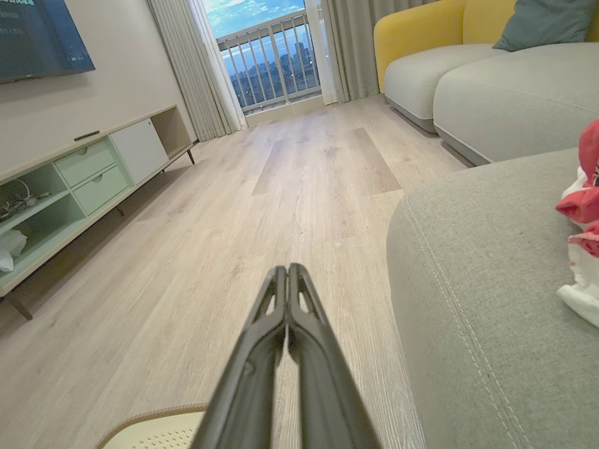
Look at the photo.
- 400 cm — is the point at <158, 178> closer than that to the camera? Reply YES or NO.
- YES
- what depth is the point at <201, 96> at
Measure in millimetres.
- In this image, the depth of the point at <201, 96> is roughly 3484 mm.
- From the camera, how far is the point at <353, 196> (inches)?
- In this image, the depth of the point at <353, 196> is roughly 52.5 in.
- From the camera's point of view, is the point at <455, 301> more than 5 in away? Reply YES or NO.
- YES
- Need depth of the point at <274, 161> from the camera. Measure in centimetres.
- The range from the camera to the point at <274, 161> is 213.8 cm.
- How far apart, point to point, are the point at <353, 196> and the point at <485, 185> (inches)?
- As the crow flies, the point at <353, 196> to the point at <485, 185> is 35.9 in.
